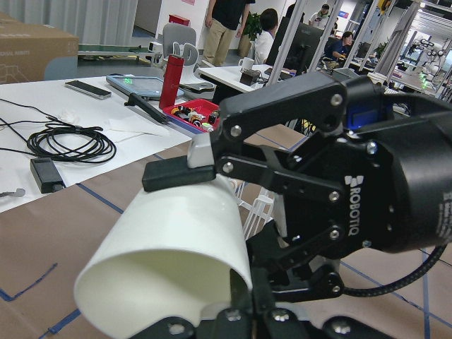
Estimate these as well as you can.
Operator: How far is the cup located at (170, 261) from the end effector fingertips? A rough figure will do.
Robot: About 53 millimetres
